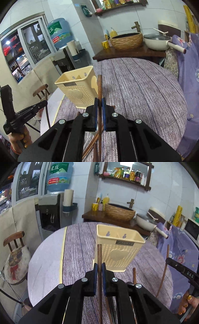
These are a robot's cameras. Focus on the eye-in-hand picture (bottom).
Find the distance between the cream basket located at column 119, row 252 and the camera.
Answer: about 20.8 cm
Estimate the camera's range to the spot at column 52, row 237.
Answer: about 38.0 cm
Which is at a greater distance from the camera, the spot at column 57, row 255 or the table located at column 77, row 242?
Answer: the table located at column 77, row 242
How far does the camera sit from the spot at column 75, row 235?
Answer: about 42.7 cm
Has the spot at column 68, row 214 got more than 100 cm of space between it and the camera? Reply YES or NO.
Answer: NO
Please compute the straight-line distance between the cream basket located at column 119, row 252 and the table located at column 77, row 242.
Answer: about 25.0 cm
